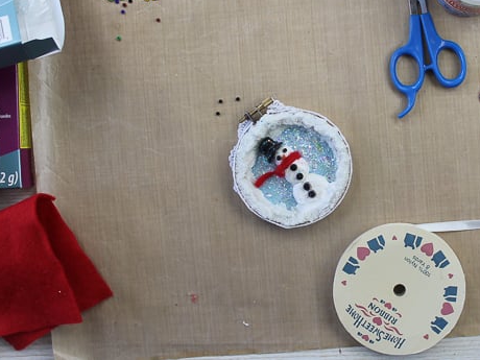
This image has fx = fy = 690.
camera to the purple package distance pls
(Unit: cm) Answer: 47.2 cm.
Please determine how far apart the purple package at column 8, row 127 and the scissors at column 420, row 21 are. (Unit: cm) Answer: 29.2 cm.
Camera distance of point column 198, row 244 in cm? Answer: 47.2 cm.
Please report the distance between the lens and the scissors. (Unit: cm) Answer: 46.8 cm.
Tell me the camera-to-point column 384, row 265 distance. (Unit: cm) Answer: 45.6 cm.
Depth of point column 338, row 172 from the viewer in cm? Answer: 46.0 cm.
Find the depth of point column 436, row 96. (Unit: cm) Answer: 47.2 cm.
